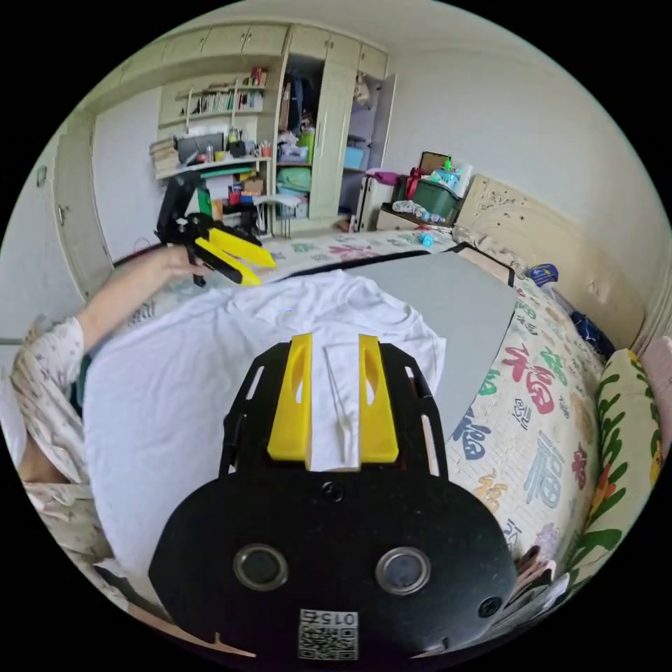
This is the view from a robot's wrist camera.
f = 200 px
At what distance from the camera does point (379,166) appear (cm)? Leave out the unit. 261.6
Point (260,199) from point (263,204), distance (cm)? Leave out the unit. 26.9
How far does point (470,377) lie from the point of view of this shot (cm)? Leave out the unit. 46.1
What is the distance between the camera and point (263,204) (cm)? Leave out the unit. 237.3
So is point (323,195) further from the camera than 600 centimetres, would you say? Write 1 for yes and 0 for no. 0
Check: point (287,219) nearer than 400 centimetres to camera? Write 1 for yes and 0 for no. 1
